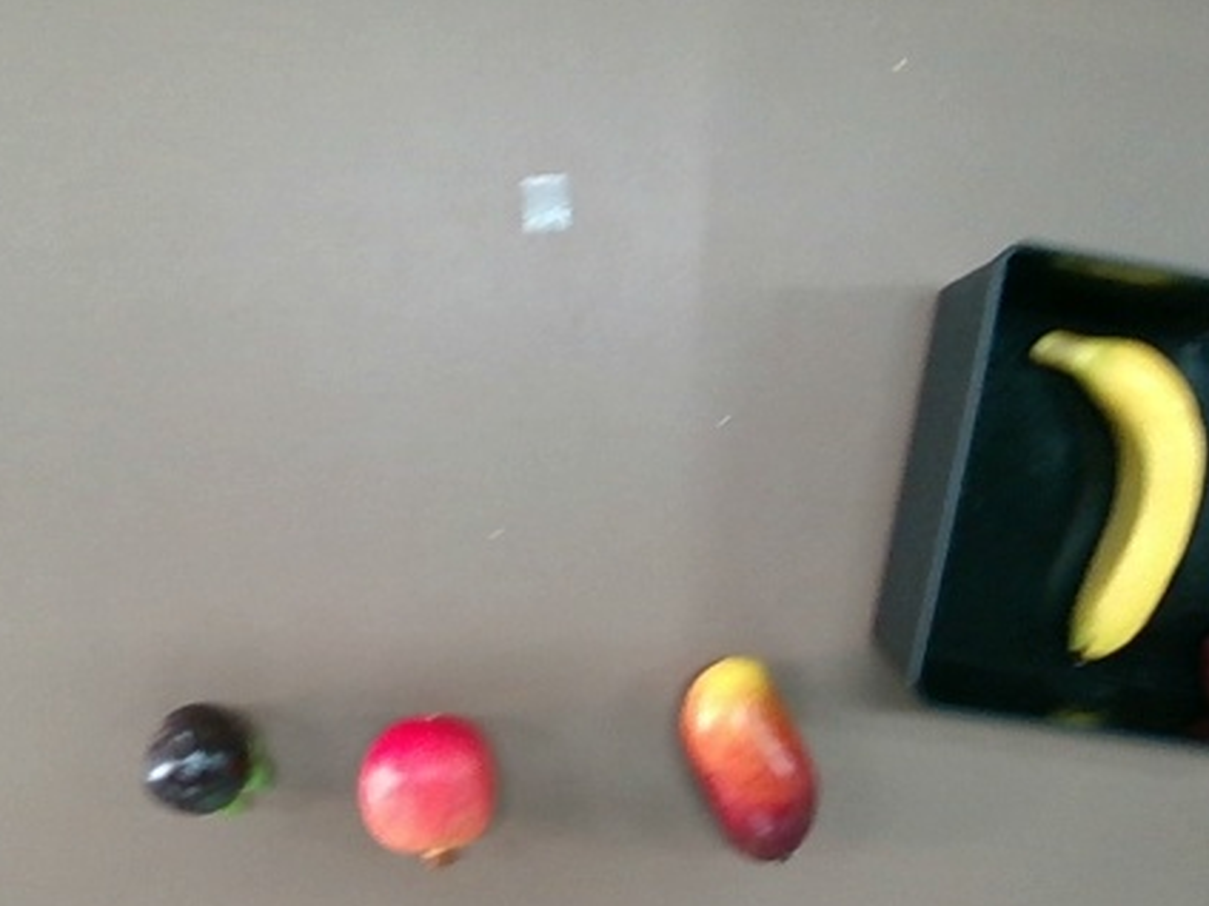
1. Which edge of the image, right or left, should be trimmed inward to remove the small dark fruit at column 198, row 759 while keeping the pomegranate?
left
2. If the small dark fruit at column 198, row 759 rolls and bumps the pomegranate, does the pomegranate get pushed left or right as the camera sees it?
right
